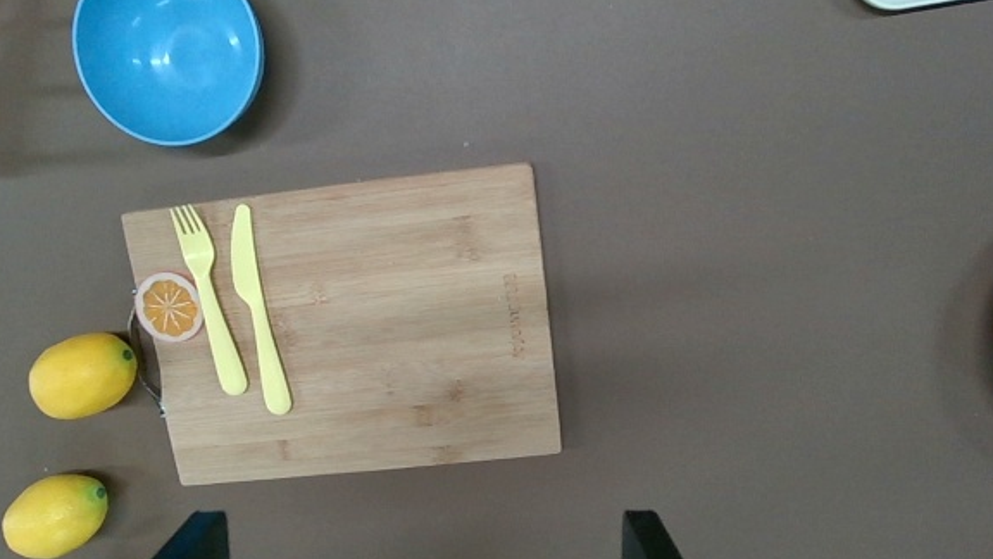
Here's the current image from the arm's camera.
Q: Determine whether the orange at (166,301) is within 20 cm of the end-effector fingertips. True or false?
A: false
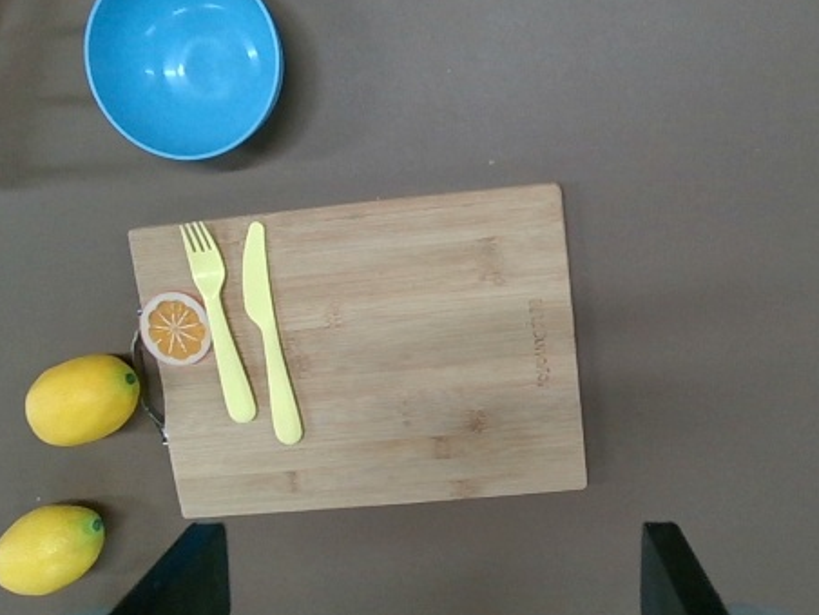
Q: Determine whether the orange at (174,323) is within 60 cm of the end-effector fingertips. True or false?
A: true
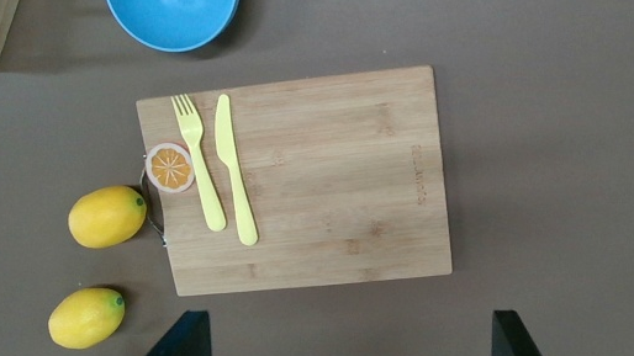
Q: Determine whether the orange at (169,163) is within 72 cm of the end-effector fingertips. True or false?
A: true
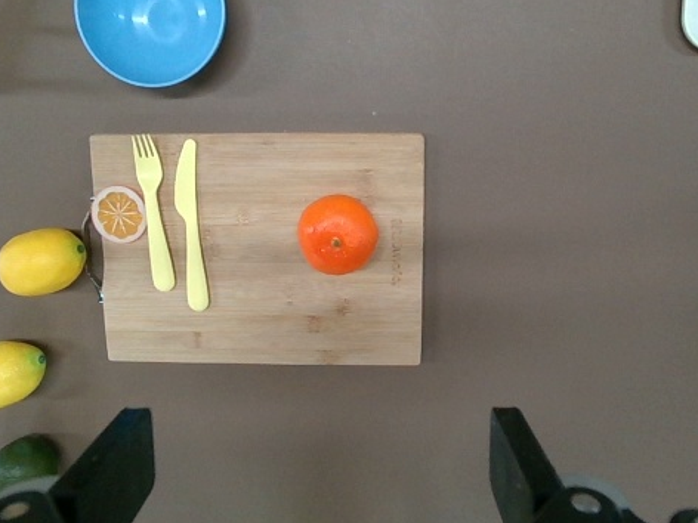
Q: Determine whether the orange at (336,231) is within 30 cm of the end-effector fingertips. True or false?
A: false
